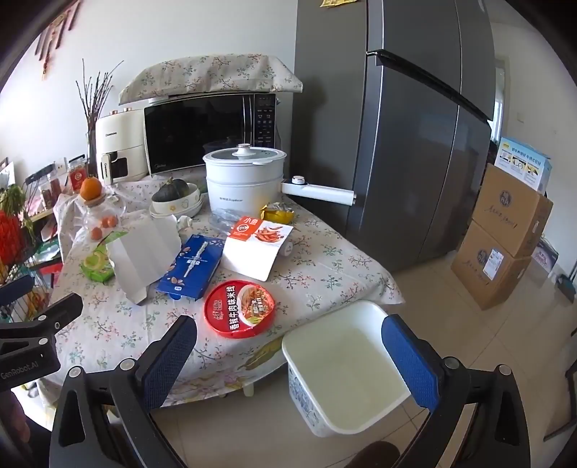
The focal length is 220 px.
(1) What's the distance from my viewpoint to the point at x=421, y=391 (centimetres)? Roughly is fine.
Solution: I'd estimate 6 centimetres.
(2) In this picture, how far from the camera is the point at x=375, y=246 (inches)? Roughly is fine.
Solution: 28 inches.
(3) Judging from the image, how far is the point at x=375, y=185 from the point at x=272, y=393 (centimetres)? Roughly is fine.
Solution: They're about 64 centimetres apart.
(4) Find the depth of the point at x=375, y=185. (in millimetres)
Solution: The depth is 578 millimetres.
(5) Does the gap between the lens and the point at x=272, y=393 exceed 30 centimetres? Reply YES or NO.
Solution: YES
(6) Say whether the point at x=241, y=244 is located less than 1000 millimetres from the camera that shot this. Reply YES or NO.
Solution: YES
